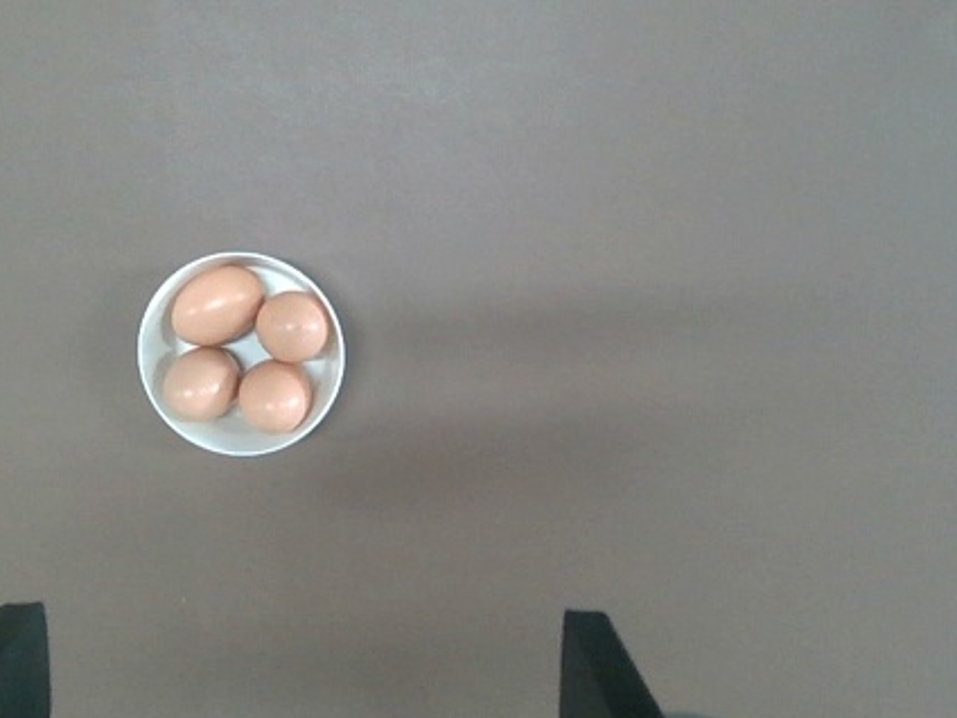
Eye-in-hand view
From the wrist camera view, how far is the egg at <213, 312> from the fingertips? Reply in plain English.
About 0.356 metres.

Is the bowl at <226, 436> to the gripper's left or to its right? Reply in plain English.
I'd say left.

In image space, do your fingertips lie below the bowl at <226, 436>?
Yes.

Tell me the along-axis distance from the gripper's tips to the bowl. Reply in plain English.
It's 0.348 metres.

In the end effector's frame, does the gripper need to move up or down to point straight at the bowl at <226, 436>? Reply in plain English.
Go down.

